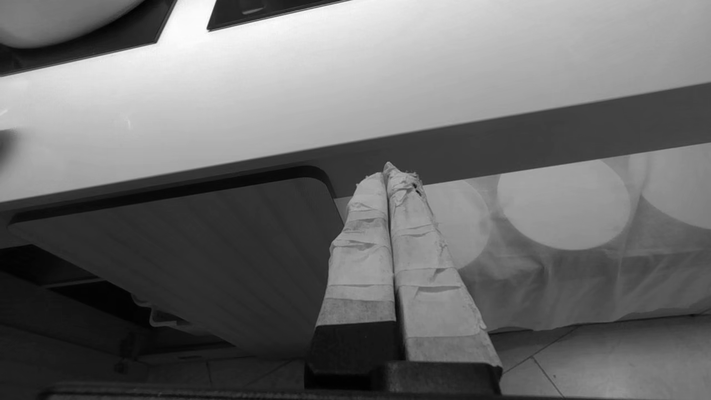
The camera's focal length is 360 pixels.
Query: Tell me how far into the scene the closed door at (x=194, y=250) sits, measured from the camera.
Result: 0.487 meters.
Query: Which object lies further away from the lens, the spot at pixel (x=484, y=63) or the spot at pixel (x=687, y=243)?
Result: The spot at pixel (x=687, y=243).
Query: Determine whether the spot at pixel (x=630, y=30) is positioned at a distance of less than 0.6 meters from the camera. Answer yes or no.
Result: Yes.
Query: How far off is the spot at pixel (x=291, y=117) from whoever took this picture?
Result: 0.371 meters.
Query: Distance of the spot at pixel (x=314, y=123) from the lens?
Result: 0.360 meters.
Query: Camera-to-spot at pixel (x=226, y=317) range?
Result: 0.739 meters.
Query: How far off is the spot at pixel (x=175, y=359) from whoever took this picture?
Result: 1.130 meters.
